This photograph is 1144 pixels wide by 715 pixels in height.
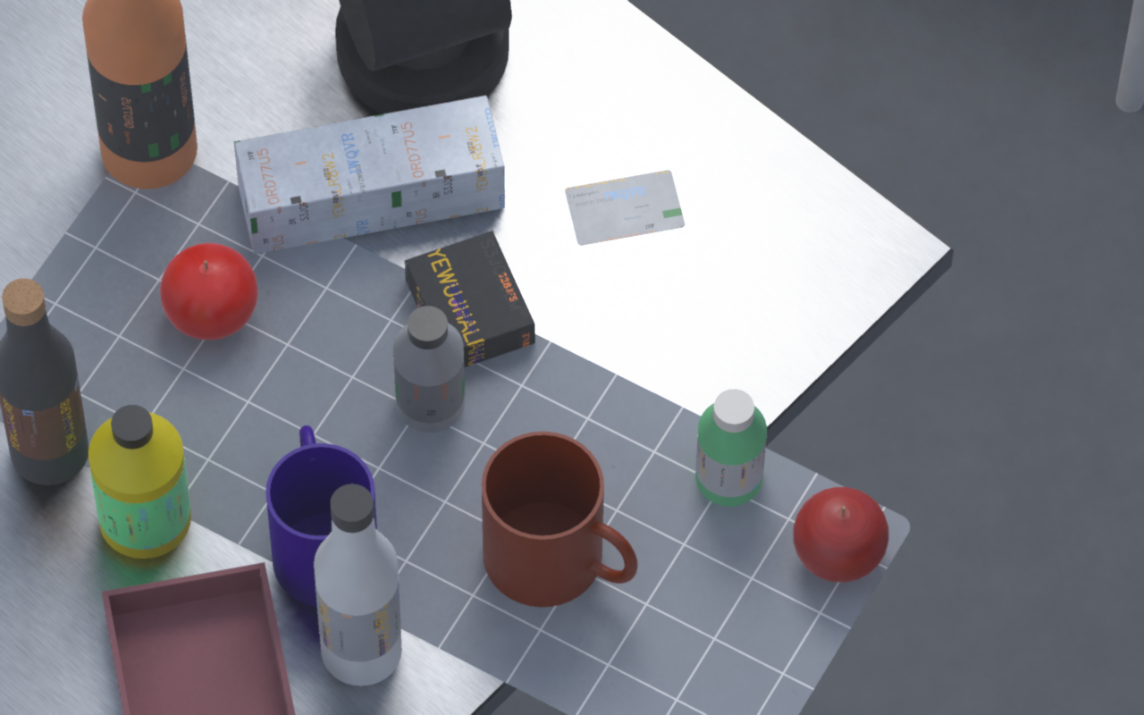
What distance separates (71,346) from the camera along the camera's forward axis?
3.74 m

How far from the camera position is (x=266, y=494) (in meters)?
3.71

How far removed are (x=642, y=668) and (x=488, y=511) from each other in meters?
0.17

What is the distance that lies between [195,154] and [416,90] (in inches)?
7.08

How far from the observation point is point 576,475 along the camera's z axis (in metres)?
3.77

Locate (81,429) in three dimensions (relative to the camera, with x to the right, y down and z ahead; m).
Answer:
(-0.367, 0.054, 3.806)

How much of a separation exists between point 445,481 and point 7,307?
0.39 m

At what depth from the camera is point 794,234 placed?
3.95 metres

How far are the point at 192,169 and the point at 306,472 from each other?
0.33 meters

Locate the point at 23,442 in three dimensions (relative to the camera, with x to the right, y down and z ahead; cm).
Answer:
(-40.8, 6.4, 378.6)

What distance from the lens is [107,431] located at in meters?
3.72

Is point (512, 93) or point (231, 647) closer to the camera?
point (231, 647)

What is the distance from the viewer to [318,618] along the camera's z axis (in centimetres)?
371.2

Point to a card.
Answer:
(625, 207)

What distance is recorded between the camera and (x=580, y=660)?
3768 millimetres

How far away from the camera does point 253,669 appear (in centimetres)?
375.9
